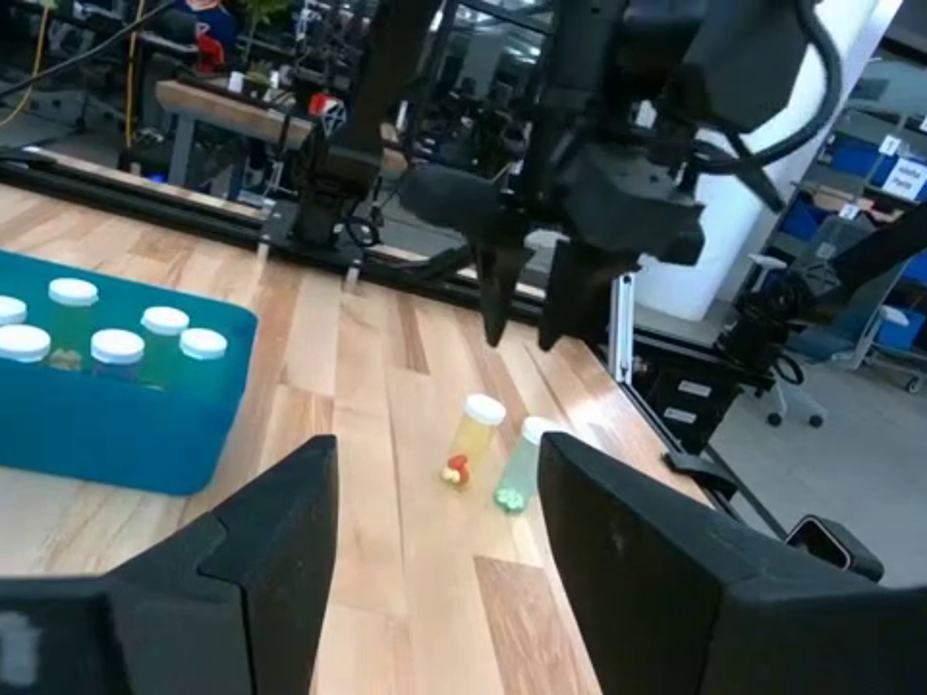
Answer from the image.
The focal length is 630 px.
How far do I need to slide sideways to line up with the bottle located at 481,412? I need it in centimeters. Don't use digits.
Right by five centimetres.
Please find the distance between the white cap located at 18,340 and the gripper's fingertips. I need it in centimeters. Don't use digits.
Twenty-eight centimetres.
If the gripper moves 20 centimetres in the direction it points, is it still short of the bottle located at 481,412, or not?
Yes.
